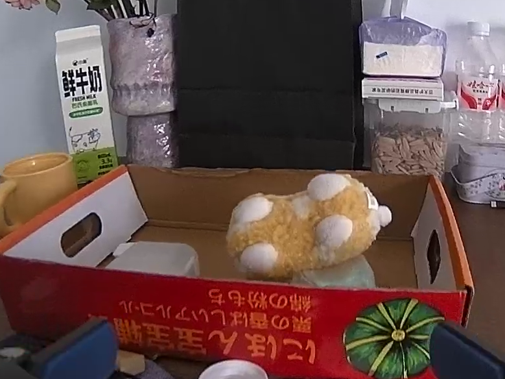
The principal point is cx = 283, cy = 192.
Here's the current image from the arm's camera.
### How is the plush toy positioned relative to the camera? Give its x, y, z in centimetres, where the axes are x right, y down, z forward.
(2.9, 1.0, 29.4)

